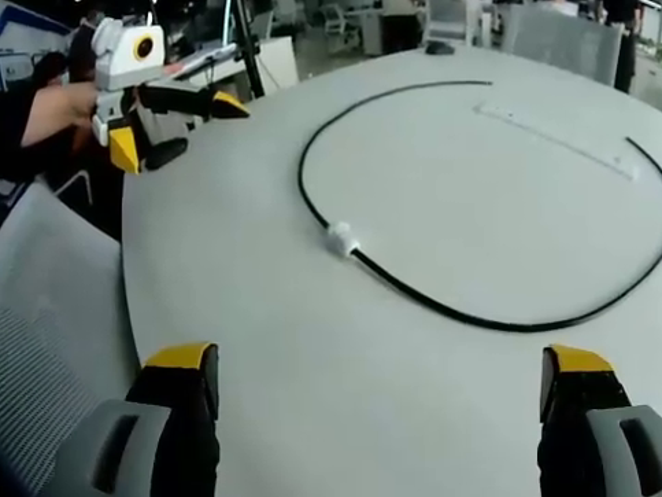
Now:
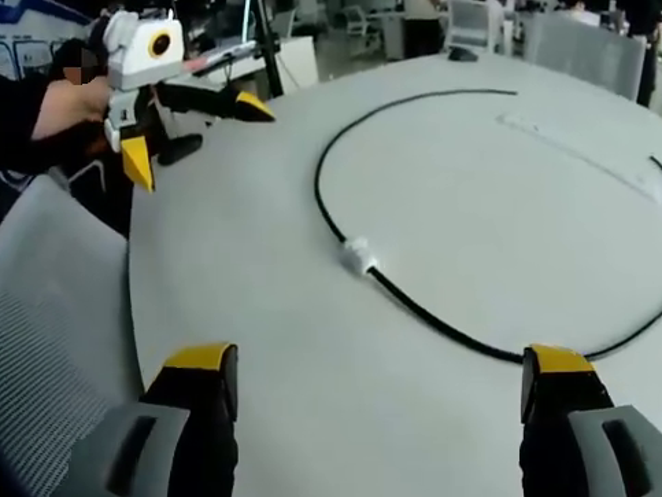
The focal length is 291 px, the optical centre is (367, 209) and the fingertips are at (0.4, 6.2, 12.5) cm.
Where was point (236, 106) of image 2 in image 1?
[214, 103]
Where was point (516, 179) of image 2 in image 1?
[492, 164]
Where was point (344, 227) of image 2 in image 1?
[328, 214]
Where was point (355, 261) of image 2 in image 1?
[339, 245]
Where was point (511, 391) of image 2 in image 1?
[511, 372]
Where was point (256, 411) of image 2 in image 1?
[244, 410]
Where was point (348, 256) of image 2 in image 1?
[332, 240]
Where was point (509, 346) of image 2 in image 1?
[493, 315]
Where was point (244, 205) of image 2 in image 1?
[231, 201]
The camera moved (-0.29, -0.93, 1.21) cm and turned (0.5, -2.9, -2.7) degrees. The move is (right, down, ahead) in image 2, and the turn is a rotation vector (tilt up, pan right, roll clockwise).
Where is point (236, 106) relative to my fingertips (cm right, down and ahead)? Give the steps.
Match in image 1: (214, 103)
Lens distortion: too large to triangulate
Depth by eye ≈ 26.7 cm
Right of the camera ≈ -13.6 cm
Down from the camera ≈ -10.7 cm
Offset = (right, down, depth) − fingertips = (-13.6, -10.7, 26.7) − (0.4, 6.2, 12.5) = (-14.0, -16.9, 14.2) cm
Would closing now pinch that exact spot? no
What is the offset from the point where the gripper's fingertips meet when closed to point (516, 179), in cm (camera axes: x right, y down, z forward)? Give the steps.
Match in image 1: (492, 164)
Lens distortion: too large to triangulate
Depth by eye ≈ 31.0 cm
Right of the camera ≈ 17.5 cm
Down from the camera ≈ -3.5 cm
Offset = (right, down, depth) − fingertips = (17.5, -3.5, 31.0) − (0.4, 6.2, 12.5) = (17.1, -9.7, 18.5) cm
Would closing now pinch that exact spot? no
